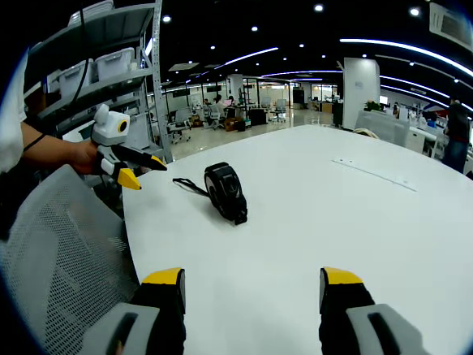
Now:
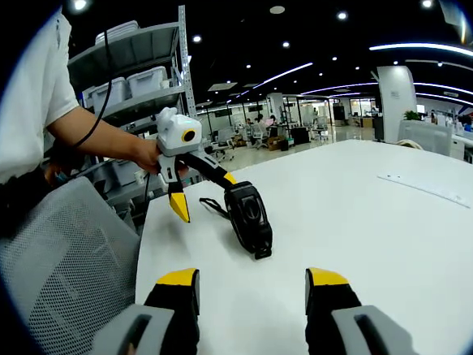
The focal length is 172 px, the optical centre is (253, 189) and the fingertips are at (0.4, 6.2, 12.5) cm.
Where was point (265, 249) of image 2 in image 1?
[241, 217]
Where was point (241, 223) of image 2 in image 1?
[222, 196]
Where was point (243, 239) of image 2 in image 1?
[224, 209]
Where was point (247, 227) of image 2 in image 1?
[227, 199]
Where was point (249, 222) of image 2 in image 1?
[229, 195]
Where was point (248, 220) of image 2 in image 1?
[229, 193]
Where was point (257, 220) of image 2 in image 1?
[235, 193]
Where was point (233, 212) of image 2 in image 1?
[214, 187]
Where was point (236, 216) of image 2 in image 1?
[217, 190]
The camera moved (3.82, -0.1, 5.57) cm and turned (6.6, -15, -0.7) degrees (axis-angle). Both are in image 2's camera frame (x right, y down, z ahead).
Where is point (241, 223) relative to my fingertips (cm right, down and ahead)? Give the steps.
Match in image 1: (222, 196)
Lens distortion: small
Without the rotation = (222, 196) rotated by (-6.6, 15, 0.7) degrees = (267, 216)
Shift in x = 267 - 241 = 26 px
Pixels from centre = 267 - 253 = 14 px
Depth = (focal length * move right - pixels from centre * move ahead) / shift = (172 * 3.82 - 14 * 5.57) / 26 = (657.04 - 77.98) / 26 = 579.06 / 26 = 22.3 cm
Right of the camera = (x - centre x) * depth / focal length = (241 - 253) * 22.3 / 172 = -1.6 cm
Down from the camera = (y - centre y) * depth / focal length = (223 - 189) * 22.3 / 172 = 4.4 cm
Offset = (right, down, depth) - fingertips = (-1.6, 4.4, 22.3) - (0.4, 6.2, 12.5) = (-2.0, -1.8, 9.8) cm
Between the fingers? no
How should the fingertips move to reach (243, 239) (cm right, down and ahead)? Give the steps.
Match in image 1: (224, 209)
Lens distortion: small
Without the rotation = (224, 209) rotated by (-6.6, 15, 0.7) degrees = (269, 229)
Shift in x = 269 - 243 = 26 px
Pixels from centre = 269 - 253 = 16 px
Depth = (focal length * move right - pixels from centre * move ahead) / shift = (172 * 3.82 - 16 * 5.57) / 26 = (657.04 - 89.12) / 26 = 567.92 / 26 = 21.8 cm
Right of the camera ~ -1.3 cm
Down from the camera ~ 6.5 cm
Offset = (right, down, depth) - fingertips = (-1.3, 6.5, 21.8) - (0.4, 6.2, 12.5) = (-1.7, 0.3, 9.3) cm
Between the fingers? no
